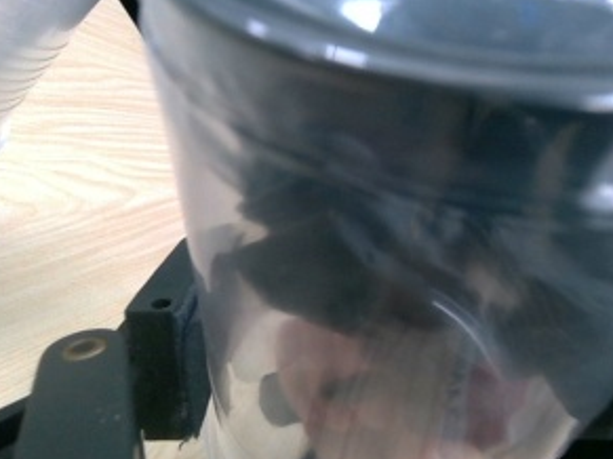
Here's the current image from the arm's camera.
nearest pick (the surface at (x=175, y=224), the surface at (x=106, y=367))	the surface at (x=106, y=367)
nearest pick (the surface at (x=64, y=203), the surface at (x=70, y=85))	the surface at (x=64, y=203)
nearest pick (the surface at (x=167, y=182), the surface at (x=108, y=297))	the surface at (x=108, y=297)
